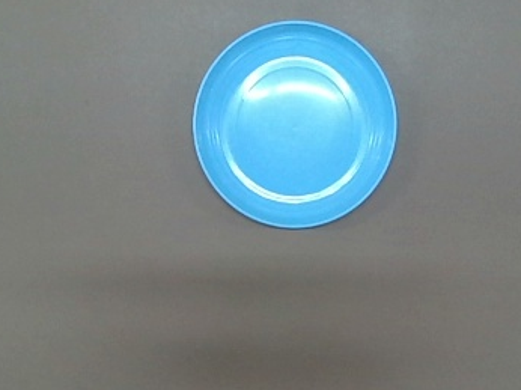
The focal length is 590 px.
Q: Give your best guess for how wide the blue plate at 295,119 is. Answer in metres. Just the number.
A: 0.20
